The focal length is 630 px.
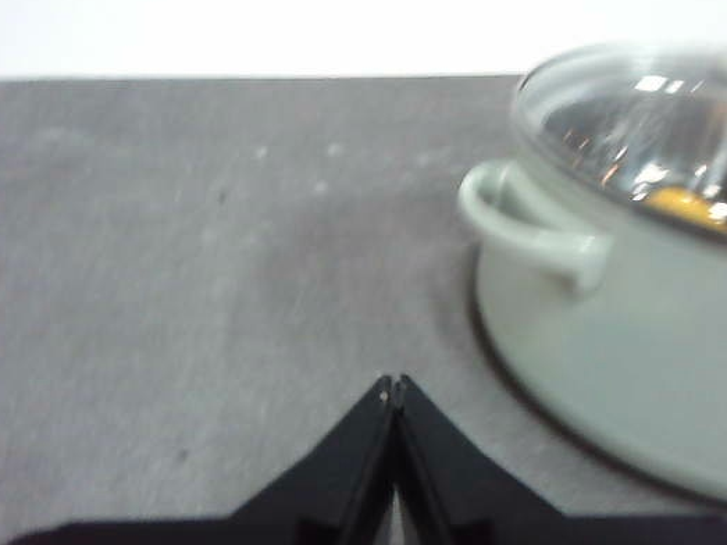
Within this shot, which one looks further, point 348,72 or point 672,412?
point 348,72

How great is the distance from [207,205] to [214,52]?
290 mm

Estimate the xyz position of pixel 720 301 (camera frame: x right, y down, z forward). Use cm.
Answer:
(12.2, 1.0, 21.1)

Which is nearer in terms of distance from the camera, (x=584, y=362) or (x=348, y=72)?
(x=584, y=362)

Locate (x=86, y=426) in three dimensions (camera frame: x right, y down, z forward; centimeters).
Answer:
(-13.2, 7.4, 31.2)

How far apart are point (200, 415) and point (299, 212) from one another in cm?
19.9

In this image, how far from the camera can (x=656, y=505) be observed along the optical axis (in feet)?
0.906

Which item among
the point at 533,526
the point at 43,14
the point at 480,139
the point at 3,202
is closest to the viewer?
the point at 533,526

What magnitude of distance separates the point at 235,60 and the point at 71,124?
192mm

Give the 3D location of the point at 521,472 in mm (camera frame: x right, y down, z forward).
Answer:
(73, 93, 290)

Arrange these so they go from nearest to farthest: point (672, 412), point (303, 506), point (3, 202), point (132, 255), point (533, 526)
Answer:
point (533, 526) < point (303, 506) < point (672, 412) < point (132, 255) < point (3, 202)

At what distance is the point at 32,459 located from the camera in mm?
296

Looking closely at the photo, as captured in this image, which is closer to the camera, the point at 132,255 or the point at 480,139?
the point at 132,255

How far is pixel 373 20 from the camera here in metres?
0.690

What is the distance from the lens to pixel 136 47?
686mm

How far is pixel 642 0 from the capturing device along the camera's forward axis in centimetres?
70.0

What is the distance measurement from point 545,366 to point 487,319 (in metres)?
0.056

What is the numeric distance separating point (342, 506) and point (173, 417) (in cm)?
25.5

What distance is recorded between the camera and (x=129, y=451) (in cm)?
30.0

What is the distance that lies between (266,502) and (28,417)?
278 mm

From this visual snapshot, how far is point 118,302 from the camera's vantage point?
15.25 inches

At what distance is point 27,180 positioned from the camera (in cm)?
50.5

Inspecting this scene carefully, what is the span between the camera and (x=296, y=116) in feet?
2.042
